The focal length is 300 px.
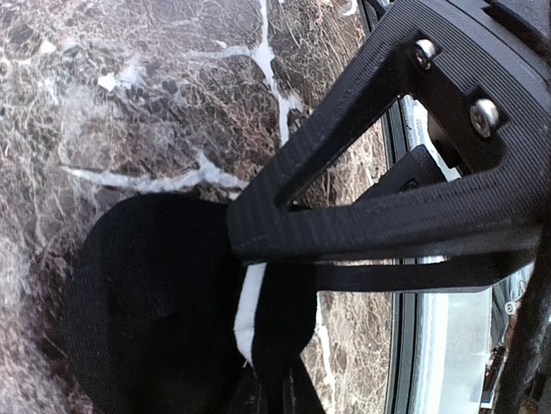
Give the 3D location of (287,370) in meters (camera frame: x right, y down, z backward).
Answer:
(0.006, 0.048, -0.079)

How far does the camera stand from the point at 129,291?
0.07 metres

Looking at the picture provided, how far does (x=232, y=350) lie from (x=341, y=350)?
76 millimetres

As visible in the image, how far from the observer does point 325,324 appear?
128 millimetres

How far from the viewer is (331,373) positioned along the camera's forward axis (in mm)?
127

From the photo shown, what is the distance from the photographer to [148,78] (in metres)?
0.09

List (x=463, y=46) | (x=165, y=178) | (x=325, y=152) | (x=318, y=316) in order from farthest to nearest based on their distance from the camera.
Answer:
(x=318, y=316), (x=165, y=178), (x=325, y=152), (x=463, y=46)

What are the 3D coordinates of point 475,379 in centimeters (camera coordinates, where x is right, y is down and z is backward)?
(37.7, 31.0, -38.2)

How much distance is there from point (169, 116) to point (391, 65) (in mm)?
71

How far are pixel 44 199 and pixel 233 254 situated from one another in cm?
5.8

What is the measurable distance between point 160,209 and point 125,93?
40 millimetres

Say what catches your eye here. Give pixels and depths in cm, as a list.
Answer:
- black sock (146,302): 7.1 cm

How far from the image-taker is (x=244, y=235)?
8.1 cm

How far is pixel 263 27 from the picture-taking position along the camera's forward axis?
0.13 meters

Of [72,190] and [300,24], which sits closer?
[72,190]

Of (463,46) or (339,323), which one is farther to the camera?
(339,323)

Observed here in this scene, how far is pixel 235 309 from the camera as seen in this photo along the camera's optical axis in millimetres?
82

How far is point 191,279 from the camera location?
0.266 feet
